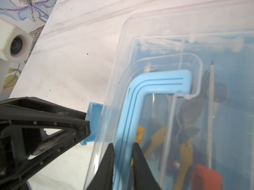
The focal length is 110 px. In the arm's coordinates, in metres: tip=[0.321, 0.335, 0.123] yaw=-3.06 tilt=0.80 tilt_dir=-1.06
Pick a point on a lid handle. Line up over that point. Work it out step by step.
Lid handle: pixel (138, 93)
Spot straight below the gripper: (121, 150)
Error right in the image: about 0.017 m
Error up in the image: about 0.047 m
Image right, in the arm's axes = (cos(yaw), sin(yaw)) = (cos(-3.06), sin(-3.06)) = (-0.997, -0.082)
Image up, in the arm's axes = (-sin(yaw), cos(yaw)) = (0.082, -0.997)
Move = error right * image right + error up * image up = 0.017 * (-0.997, -0.082) + 0.047 * (0.082, -0.997) = (-0.013, -0.048) m
New position = tip + move = (0.321, 0.335) + (-0.013, -0.048) = (0.308, 0.287) m
Length of the move = sqrt((-0.013)^2 + (-0.048)^2) = 0.050 m
Lined up before the move (within 0.02 m)? 0.050 >= 0.02, so no
